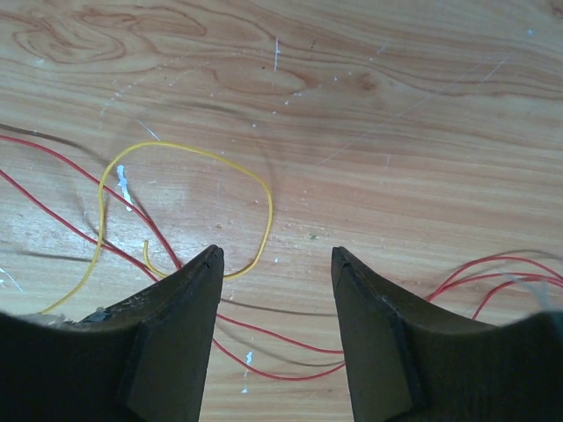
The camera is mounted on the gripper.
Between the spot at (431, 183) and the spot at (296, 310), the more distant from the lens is the spot at (296, 310).
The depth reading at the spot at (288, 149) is 0.18 metres.
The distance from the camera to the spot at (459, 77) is 0.17 metres.
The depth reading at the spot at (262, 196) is 0.19 metres.
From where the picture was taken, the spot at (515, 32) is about 0.17 metres away.
